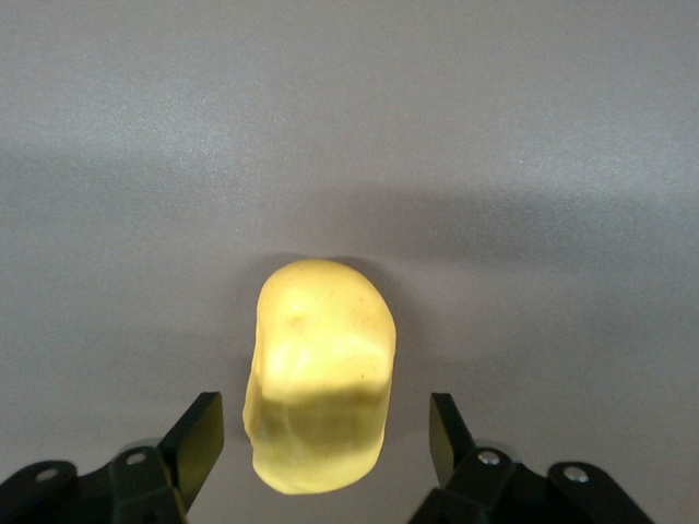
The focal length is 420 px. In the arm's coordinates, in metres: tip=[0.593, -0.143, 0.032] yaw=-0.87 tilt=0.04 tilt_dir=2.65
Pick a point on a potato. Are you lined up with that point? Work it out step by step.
Potato: pixel (319, 376)
Spot straight below the gripper: (326, 426)
Offset right in the picture ≈ 0.001 m
Offset up in the picture ≈ 0.026 m
Picture right, in the arm's axes = (cos(yaw), sin(yaw)) = (cos(-0.87), sin(-0.87)) = (0.645, -0.764)
Picture up, in the arm's axes = (-sin(yaw), cos(yaw)) = (0.764, 0.645)
Move = offset right · picture right + offset up · picture up = 0.001 · (0.645, -0.764) + 0.026 · (0.764, 0.645) = (0.021, 0.016) m
Target = tip + move = (0.593, -0.143) + (0.021, 0.016) = (0.614, -0.127) m
Distance to move = √(0.021² + 0.016²) = 0.026 m
Lined up (within 0.02 m)? 0.026 ≥ 0.02, so no
